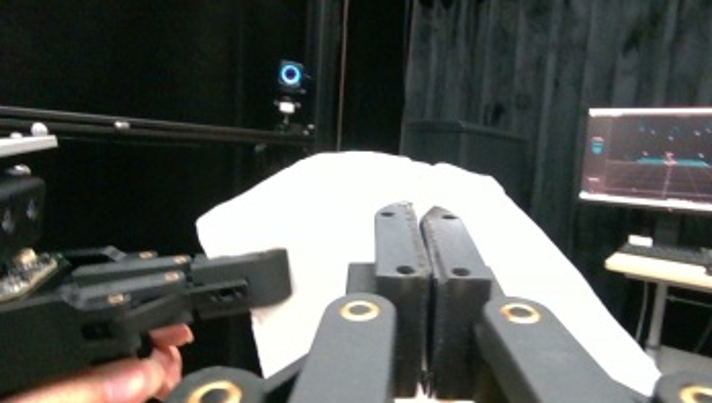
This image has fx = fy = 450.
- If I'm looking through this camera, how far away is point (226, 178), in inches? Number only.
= 55.3
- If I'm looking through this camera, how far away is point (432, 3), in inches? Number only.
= 93.6
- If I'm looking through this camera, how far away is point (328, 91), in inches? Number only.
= 60.7
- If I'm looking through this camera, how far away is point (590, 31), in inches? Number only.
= 73.3
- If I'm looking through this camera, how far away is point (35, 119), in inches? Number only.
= 37.4
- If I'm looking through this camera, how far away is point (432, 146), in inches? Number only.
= 63.0
